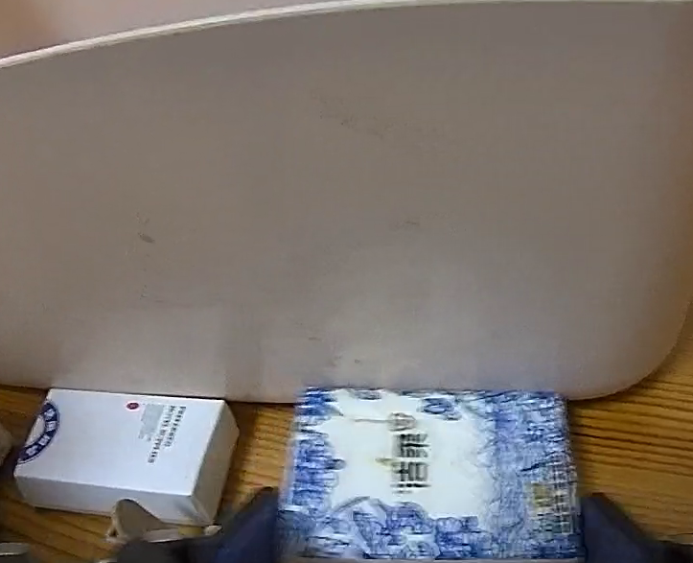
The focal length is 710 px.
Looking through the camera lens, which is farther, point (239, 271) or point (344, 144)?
point (239, 271)

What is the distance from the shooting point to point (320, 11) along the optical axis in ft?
0.33

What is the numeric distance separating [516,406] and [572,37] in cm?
8.6

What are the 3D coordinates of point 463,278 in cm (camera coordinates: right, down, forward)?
(2.3, -0.1, 14.1)

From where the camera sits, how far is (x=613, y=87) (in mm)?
104

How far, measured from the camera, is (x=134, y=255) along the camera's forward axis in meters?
0.15

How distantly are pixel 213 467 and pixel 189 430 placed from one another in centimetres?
1.1

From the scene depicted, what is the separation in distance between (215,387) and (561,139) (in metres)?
0.11

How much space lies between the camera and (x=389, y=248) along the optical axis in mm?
137

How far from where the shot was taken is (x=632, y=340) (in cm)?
15.4

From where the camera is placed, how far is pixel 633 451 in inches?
6.44

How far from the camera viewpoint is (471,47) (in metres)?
0.10

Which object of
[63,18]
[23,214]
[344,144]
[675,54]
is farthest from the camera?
[63,18]

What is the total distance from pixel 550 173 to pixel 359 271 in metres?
0.04

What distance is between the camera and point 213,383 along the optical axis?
18.0 cm

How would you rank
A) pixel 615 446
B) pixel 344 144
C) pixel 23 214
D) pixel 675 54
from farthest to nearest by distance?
pixel 615 446 → pixel 23 214 → pixel 344 144 → pixel 675 54

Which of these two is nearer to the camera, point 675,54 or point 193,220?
point 675,54

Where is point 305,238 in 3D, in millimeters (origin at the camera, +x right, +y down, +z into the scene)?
(-8, -8, 137)

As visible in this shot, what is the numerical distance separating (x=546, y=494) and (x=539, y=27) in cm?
8.4

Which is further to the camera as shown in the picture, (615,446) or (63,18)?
(63,18)

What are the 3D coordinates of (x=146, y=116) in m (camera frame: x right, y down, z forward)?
(-0.035, -0.029, 0.120)

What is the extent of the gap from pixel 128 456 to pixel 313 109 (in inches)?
4.15

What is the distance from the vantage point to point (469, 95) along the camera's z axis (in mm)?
109
